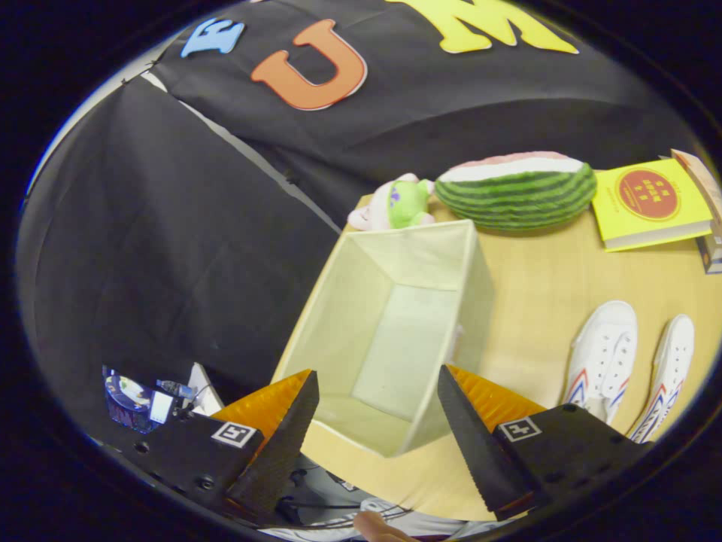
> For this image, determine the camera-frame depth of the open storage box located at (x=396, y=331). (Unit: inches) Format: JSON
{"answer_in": 15.1}
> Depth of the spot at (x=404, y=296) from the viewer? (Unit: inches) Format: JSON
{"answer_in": 16.4}
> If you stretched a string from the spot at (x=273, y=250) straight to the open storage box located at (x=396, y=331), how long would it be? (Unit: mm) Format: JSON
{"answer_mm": 692}
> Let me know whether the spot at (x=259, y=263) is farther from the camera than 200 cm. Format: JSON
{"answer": false}
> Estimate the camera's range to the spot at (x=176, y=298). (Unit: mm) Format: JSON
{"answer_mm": 713}
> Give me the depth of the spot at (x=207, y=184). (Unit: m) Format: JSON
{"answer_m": 0.686}
